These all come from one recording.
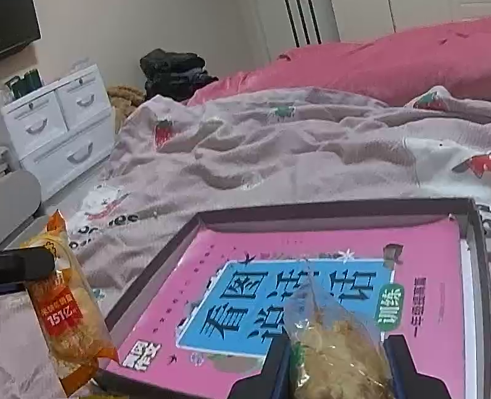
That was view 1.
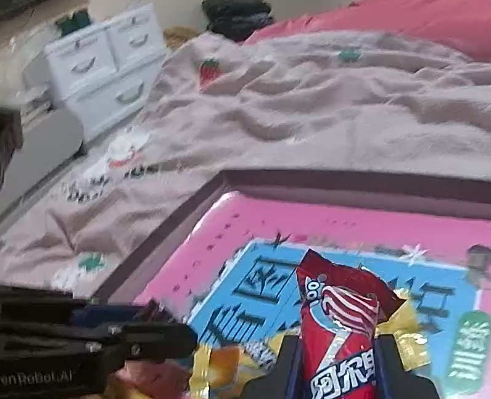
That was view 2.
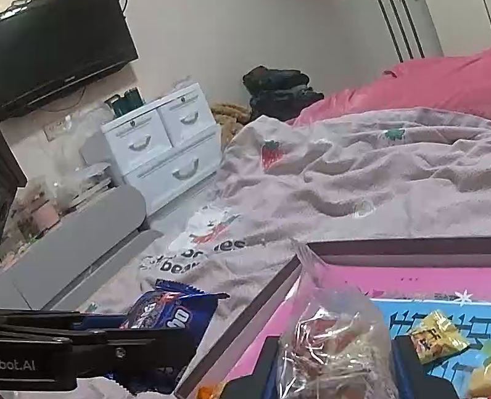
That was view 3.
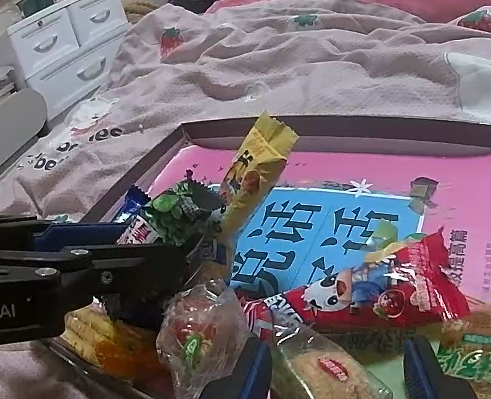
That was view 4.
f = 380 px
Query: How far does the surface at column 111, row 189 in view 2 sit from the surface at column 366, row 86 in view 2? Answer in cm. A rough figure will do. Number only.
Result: 33
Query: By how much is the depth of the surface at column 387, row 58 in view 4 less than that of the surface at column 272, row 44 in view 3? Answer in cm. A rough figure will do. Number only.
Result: 221
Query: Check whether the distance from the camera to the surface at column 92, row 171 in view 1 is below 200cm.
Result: Yes.
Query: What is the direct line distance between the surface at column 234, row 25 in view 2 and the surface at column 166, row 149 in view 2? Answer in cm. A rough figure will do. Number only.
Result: 176
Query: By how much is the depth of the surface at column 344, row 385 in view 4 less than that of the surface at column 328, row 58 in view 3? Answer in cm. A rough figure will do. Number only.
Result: 292
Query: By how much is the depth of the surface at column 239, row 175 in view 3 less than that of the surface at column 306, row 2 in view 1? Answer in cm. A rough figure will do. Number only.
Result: 218
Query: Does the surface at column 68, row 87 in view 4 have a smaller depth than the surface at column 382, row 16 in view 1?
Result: Yes.
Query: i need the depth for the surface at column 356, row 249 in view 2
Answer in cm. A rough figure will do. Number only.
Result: 24
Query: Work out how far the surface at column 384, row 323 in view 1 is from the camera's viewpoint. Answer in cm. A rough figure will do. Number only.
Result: 24
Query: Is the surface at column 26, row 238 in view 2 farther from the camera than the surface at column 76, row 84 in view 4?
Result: No.
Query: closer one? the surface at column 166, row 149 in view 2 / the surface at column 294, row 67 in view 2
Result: surface at column 166, row 149 in view 2
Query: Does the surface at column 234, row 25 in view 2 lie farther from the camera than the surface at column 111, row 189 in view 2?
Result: Yes.
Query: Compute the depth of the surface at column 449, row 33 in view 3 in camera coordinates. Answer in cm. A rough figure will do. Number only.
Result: 213
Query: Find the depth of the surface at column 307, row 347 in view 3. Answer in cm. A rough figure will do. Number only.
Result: 9
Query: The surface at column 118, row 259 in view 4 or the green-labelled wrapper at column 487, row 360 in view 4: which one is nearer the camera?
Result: green-labelled wrapper at column 487, row 360 in view 4
